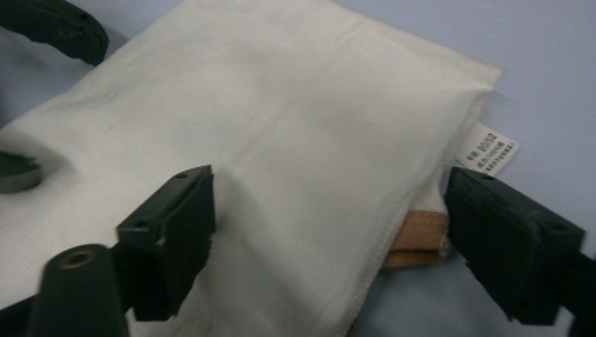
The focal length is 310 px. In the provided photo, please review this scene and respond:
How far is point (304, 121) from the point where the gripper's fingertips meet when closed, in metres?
0.024

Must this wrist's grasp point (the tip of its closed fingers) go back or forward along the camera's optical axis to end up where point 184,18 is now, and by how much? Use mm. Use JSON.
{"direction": "forward", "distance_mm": 25}

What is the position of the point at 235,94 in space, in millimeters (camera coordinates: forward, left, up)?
(116, 24, 28)

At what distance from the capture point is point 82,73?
13.8 cm

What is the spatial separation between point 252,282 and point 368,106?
71mm

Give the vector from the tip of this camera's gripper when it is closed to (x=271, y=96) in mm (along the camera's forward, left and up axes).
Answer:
(3, 18, 34)

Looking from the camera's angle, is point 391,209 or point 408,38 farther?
point 408,38

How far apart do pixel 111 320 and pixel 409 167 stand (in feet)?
0.269

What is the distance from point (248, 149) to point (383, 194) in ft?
0.154

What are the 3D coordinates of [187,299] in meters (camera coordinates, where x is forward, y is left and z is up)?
(0.082, 0.030, -0.036)

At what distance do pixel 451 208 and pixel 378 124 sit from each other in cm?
3.7

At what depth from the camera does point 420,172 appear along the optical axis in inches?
3.62

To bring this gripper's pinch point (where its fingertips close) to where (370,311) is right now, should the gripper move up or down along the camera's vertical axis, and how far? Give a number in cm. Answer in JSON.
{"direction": "down", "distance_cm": 3.6}

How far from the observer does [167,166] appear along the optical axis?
0.342ft

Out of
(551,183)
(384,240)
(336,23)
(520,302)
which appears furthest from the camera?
(336,23)

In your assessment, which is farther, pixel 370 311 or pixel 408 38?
pixel 408 38

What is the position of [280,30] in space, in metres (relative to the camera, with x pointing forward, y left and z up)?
(0.131, 0.007, 0.059)

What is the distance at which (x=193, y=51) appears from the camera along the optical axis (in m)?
0.127

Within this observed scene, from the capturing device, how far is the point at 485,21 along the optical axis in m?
0.139

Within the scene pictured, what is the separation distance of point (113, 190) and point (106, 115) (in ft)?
0.105

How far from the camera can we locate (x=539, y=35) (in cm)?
13.4

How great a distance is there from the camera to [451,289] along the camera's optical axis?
91 mm

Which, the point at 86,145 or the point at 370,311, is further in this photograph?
the point at 86,145

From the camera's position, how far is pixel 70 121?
115 mm

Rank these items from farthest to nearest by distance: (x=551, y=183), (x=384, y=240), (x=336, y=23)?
(x=336, y=23), (x=551, y=183), (x=384, y=240)

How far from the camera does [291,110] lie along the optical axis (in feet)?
0.367
